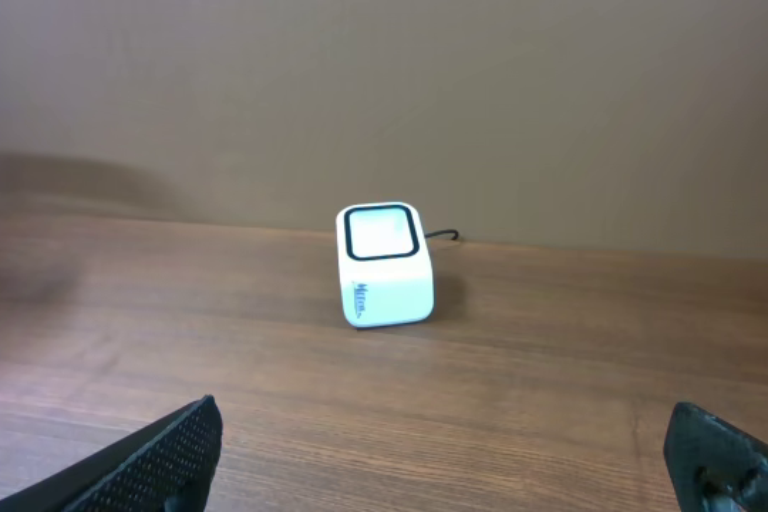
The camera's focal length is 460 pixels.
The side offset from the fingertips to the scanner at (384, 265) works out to 5.9 centimetres to the left.
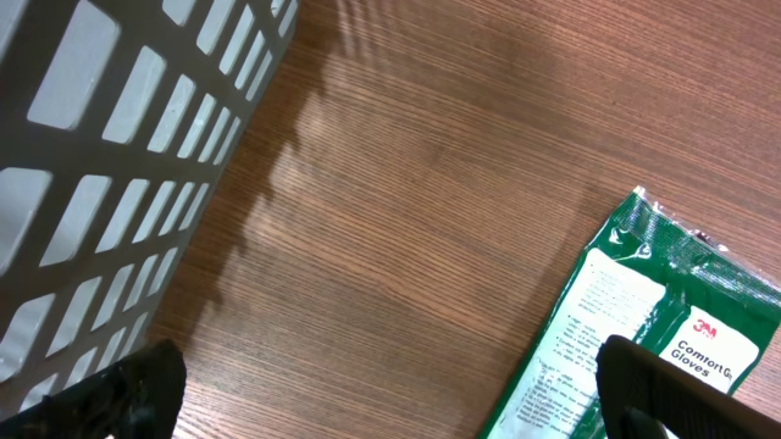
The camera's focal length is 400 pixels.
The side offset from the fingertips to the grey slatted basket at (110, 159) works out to 7.7 centimetres to the left.
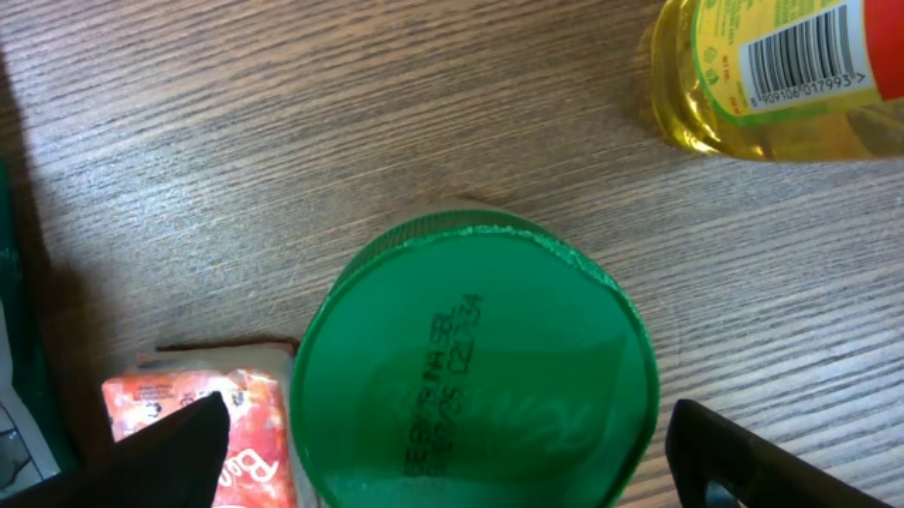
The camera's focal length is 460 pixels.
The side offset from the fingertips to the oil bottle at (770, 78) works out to 7.3 centimetres to the right.
